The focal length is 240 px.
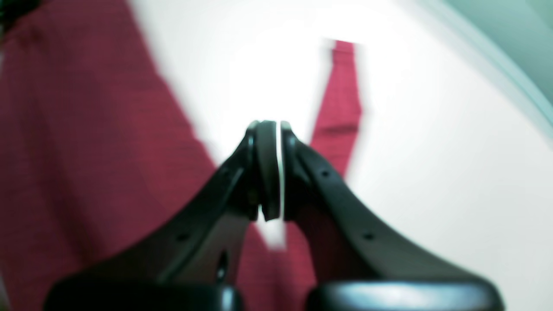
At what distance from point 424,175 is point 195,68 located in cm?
27.7

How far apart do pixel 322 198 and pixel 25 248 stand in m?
0.207

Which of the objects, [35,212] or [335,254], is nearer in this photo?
[335,254]

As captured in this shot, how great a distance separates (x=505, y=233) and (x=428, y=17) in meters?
0.354

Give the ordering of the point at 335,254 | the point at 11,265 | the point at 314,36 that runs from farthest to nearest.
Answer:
the point at 314,36
the point at 11,265
the point at 335,254

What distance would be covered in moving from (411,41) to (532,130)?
0.239 metres

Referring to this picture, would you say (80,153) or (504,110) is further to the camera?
(504,110)

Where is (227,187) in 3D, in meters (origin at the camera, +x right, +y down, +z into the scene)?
(-0.016, 0.010, 0.075)

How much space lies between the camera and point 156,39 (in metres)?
0.243

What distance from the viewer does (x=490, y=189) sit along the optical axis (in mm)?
291

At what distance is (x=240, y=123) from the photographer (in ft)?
0.766

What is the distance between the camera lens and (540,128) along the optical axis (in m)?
0.375

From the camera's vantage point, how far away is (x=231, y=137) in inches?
8.88

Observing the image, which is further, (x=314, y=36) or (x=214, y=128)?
(x=314, y=36)

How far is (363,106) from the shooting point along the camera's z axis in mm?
285

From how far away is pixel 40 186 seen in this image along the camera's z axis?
171mm

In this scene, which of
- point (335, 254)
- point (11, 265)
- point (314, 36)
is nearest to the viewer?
point (335, 254)

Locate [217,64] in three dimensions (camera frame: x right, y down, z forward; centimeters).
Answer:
(-6.3, -9.7, 25.1)

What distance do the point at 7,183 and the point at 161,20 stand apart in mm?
199

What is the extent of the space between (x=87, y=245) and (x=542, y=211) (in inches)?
19.74

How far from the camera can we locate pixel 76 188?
0.581 feet

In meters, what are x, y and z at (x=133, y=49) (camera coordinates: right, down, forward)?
(-0.142, -0.105, 0.232)

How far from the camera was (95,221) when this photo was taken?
17.3 cm
